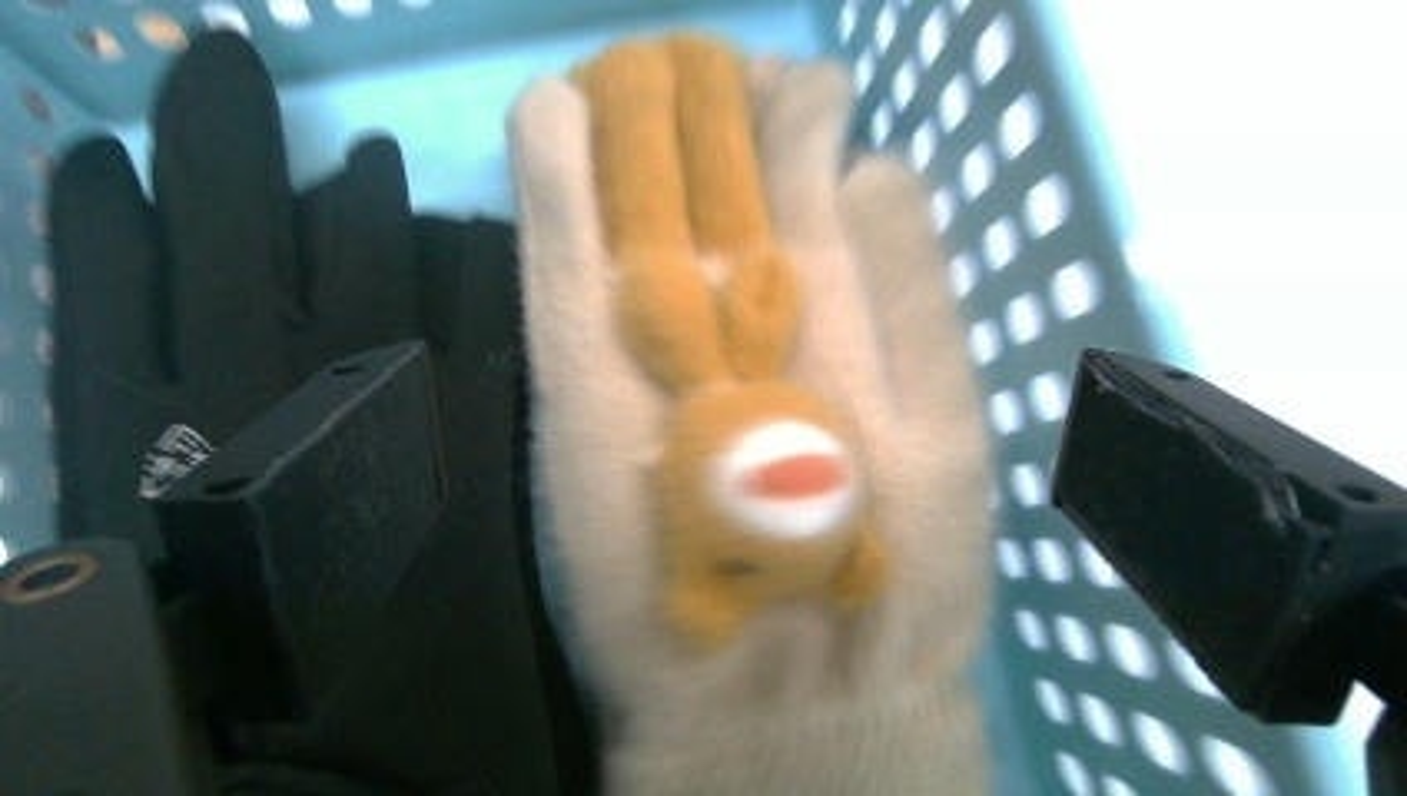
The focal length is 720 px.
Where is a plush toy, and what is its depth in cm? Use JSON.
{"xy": [768, 538], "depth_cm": 12.7}
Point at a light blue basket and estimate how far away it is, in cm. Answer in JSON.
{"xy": [1110, 721], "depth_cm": 13.4}
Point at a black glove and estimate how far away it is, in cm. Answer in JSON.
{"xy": [230, 283], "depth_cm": 15.5}
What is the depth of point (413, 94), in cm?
18.8
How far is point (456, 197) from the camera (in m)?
0.183
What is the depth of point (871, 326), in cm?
15.2
